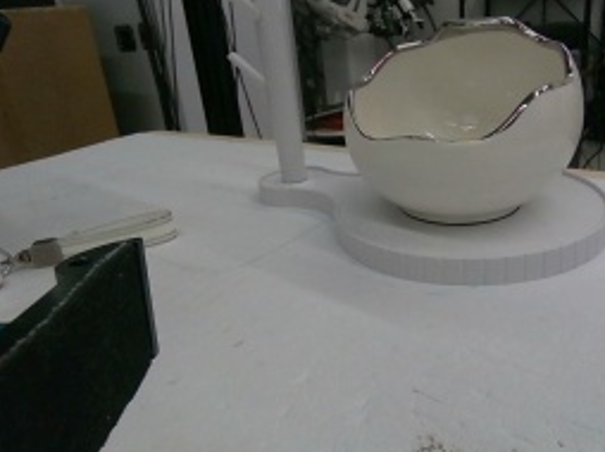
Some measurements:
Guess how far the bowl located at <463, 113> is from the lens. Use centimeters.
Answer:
About 32.4 centimetres
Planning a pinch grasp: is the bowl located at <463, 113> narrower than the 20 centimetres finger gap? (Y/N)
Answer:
Y
